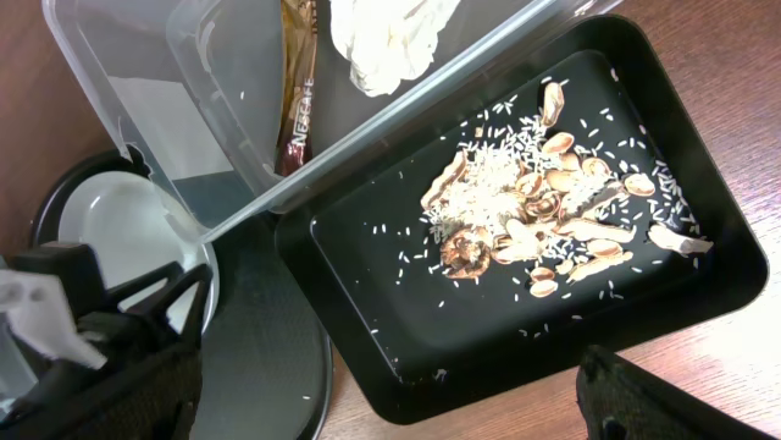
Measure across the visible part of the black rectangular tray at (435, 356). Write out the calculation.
Physical size ≈ 28.0 cm
Edges: (332, 338), (698, 137)
Size in pixels = √((698 - 332)² + (338 - 137)²) = 418 px
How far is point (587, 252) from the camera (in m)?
0.276
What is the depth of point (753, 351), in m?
0.261
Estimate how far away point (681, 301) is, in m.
0.257
